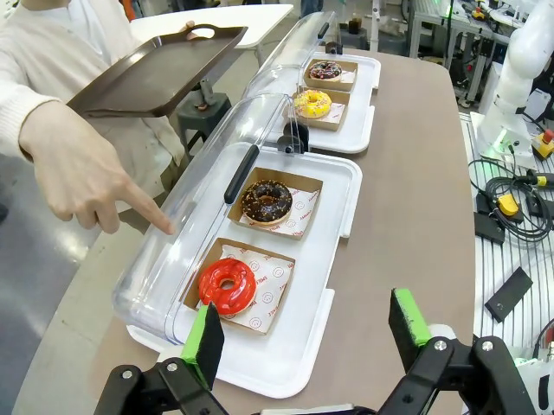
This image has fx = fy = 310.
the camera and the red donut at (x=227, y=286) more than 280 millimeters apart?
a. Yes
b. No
a. Yes
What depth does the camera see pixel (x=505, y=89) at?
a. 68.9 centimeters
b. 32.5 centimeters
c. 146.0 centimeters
a. 68.9 centimeters
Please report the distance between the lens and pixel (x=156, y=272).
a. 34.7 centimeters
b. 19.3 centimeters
a. 34.7 centimeters
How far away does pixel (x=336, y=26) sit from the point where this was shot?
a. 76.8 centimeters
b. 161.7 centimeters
a. 76.8 centimeters
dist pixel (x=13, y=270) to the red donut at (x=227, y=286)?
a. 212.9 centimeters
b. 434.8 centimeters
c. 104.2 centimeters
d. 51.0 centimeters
a. 212.9 centimeters
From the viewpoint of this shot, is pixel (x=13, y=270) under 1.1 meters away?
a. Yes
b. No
b. No
